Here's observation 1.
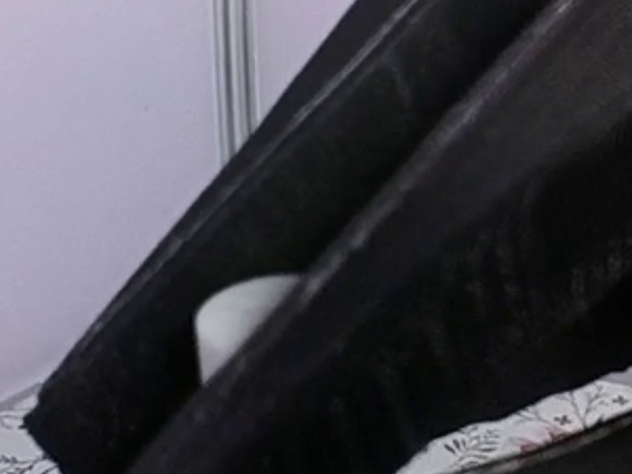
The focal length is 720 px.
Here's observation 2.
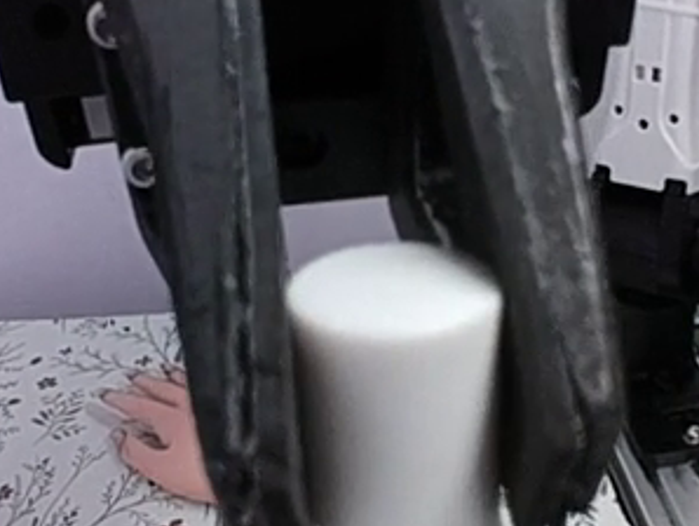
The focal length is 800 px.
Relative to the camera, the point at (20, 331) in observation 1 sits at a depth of 598 mm.
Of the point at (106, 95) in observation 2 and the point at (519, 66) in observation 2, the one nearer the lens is the point at (519, 66) in observation 2.
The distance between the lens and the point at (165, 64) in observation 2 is 62 mm.
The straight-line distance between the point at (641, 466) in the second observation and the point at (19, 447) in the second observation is 408 mm.
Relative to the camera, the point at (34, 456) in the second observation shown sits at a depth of 513 mm.
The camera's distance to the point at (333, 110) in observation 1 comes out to 60 mm.
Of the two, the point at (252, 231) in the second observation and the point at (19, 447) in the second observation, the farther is the point at (19, 447) in the second observation.
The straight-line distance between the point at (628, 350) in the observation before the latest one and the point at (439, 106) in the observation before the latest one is 40 mm.
